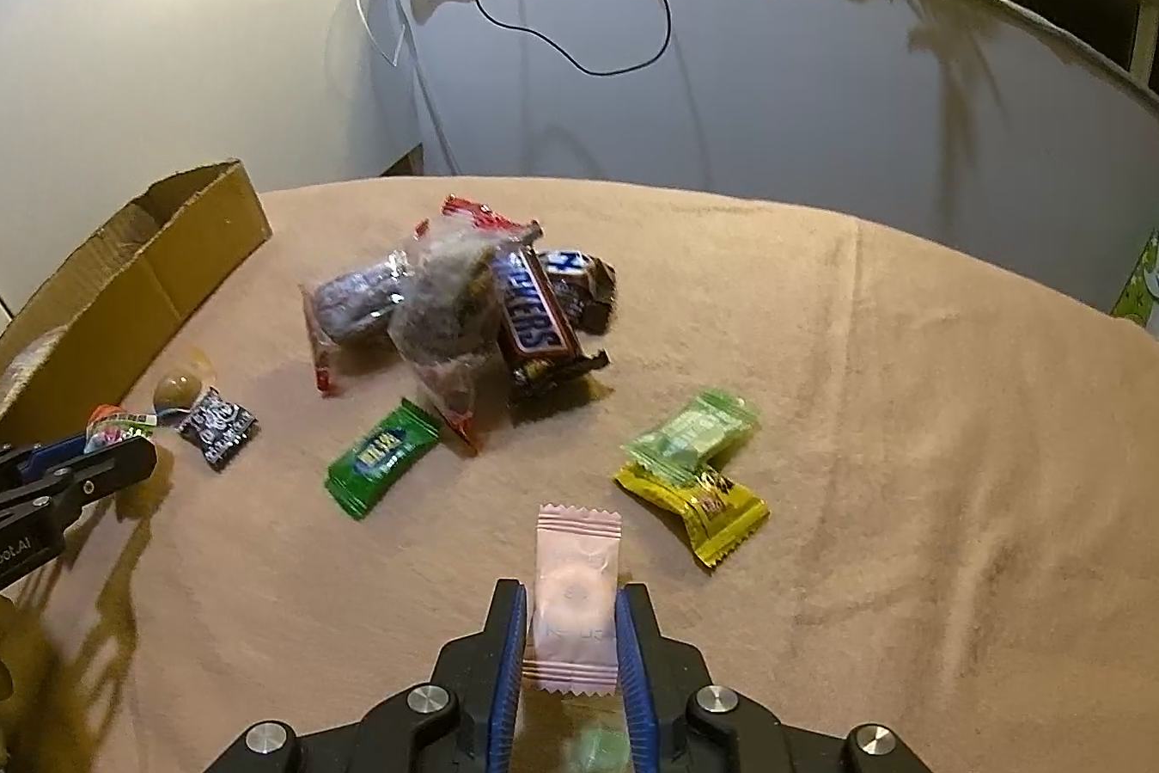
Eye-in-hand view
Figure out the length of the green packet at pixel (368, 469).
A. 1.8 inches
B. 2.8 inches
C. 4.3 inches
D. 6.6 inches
A.
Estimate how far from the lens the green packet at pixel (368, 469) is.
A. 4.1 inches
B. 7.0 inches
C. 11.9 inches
B.
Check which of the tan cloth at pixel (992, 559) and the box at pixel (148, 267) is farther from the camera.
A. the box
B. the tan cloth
A.
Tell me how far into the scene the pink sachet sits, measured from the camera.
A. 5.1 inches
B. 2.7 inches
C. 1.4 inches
A.
